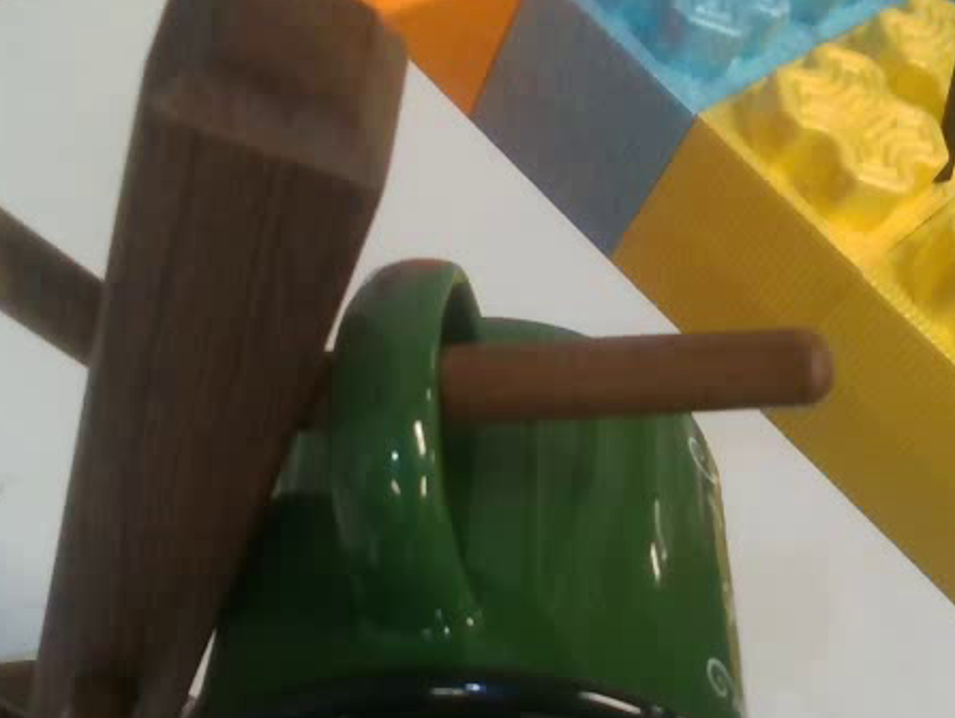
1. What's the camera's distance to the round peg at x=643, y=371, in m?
0.145 meters.
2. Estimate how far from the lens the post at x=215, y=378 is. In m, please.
0.139 meters.
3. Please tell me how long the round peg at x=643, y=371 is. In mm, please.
44 millimeters.
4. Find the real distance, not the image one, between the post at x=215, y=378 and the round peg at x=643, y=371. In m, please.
0.047 meters.
